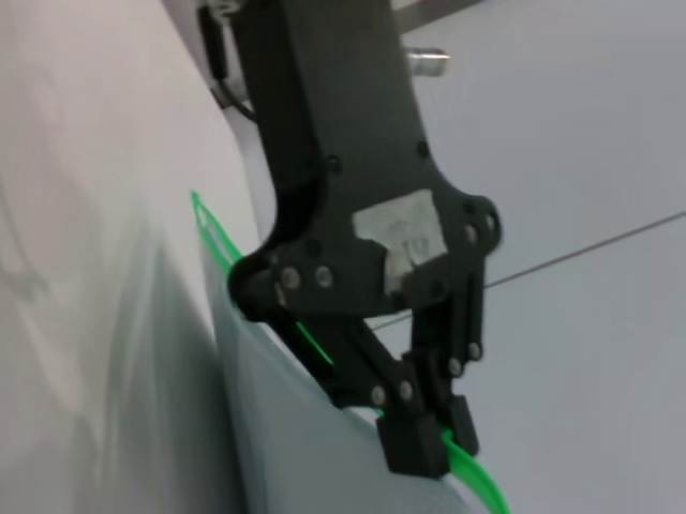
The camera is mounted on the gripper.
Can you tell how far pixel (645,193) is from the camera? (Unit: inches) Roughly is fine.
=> 20 inches
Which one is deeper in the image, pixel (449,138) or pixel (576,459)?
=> Pixel (449,138)
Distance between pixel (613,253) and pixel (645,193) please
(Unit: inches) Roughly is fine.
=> 2 inches
